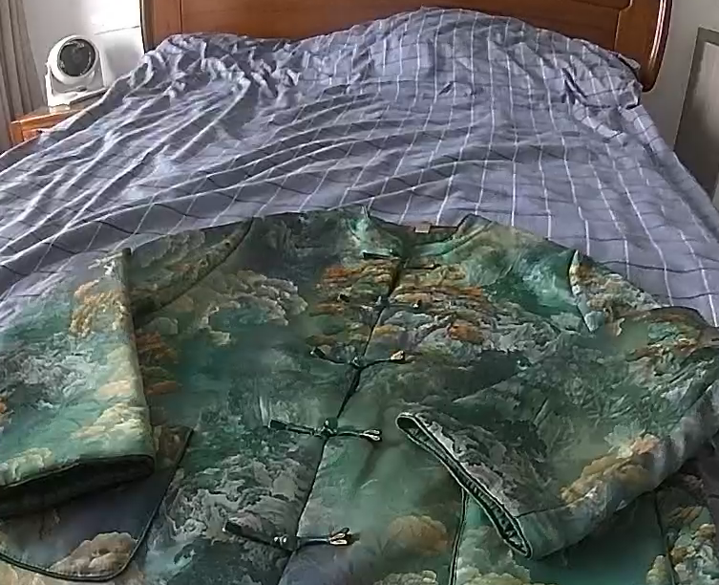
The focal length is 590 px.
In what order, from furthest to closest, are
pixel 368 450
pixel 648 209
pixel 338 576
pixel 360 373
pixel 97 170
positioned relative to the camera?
pixel 97 170 → pixel 648 209 → pixel 360 373 → pixel 368 450 → pixel 338 576

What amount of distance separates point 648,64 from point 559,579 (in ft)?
6.252

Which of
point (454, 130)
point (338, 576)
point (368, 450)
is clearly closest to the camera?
point (338, 576)

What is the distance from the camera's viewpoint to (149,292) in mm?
565

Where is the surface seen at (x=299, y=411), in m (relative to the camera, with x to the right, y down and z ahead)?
(-0.045, 0.086, 0.426)

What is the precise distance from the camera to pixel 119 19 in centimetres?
212.3

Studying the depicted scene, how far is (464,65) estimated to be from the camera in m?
1.506

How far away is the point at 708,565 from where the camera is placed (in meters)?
0.284

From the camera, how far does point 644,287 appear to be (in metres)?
0.616

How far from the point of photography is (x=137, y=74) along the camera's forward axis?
5.271ft

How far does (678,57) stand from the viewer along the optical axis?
1.801 metres

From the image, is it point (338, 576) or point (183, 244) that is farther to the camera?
point (183, 244)

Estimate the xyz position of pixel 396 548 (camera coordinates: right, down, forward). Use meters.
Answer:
(0.020, 0.146, 0.315)

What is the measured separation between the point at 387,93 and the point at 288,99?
248 mm

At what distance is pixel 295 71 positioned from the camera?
163.9 cm

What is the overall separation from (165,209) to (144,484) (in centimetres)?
50.1

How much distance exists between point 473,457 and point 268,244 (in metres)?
0.389

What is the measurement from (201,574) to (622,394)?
0.323m

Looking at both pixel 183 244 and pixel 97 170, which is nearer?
pixel 183 244

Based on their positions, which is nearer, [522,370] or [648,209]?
[522,370]

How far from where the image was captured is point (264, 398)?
17.33 inches

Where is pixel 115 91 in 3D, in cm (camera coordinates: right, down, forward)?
(-69.5, -60.1, 151.9)

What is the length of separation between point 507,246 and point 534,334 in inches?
6.13
